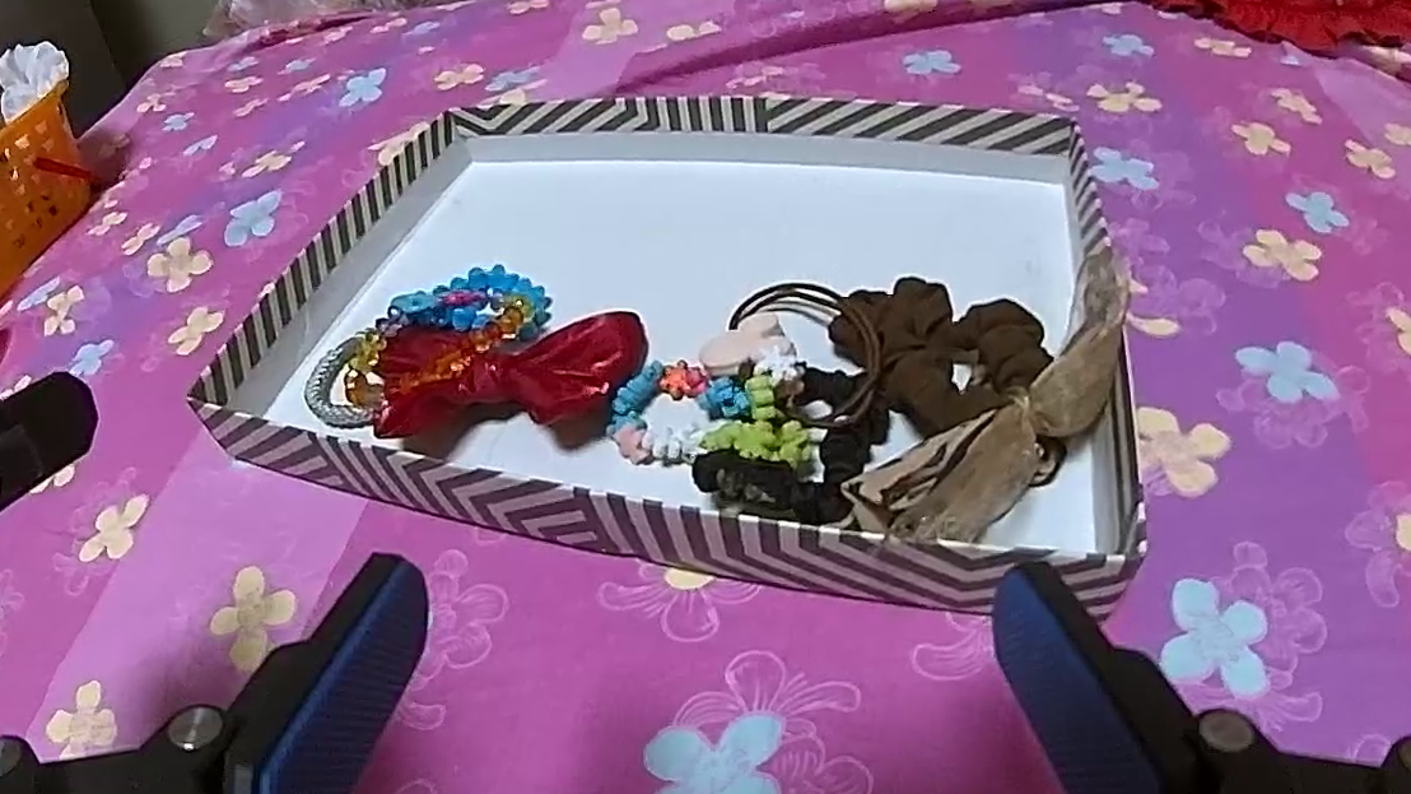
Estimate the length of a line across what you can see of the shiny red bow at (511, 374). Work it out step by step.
Real size: about 9.5 cm
Edge pixels: (383, 385), (644, 363)
Size in the image = sqrt((644 - 383)^2 + (385 - 363)^2) = 262 px
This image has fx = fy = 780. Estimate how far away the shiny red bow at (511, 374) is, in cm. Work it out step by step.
Distance from the camera = focal length * real size / size in the image = 780 * 9.5 / 262 = 28.3 cm
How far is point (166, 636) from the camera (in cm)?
22.3
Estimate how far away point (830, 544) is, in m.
0.188
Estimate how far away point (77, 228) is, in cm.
51.7
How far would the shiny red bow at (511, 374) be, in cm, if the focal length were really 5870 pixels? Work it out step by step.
Distance from the camera = focal length * real size / size in the image = 5870 * 9.5 / 262 = 212.8 cm
